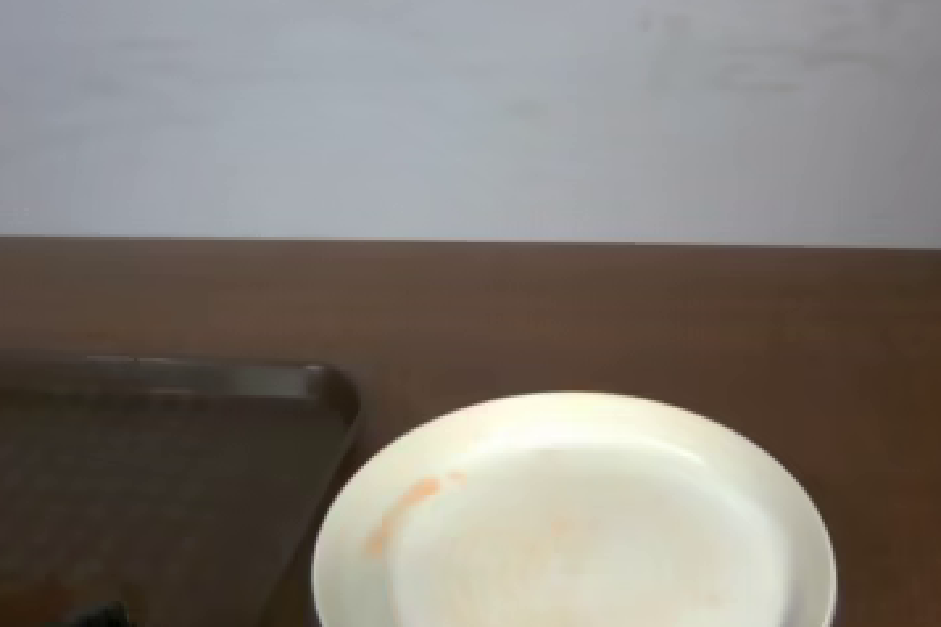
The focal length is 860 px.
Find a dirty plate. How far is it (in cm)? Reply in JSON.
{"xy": [578, 583], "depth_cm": 32.5}
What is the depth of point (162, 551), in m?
0.355
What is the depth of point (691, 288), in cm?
55.6
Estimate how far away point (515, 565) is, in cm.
33.3
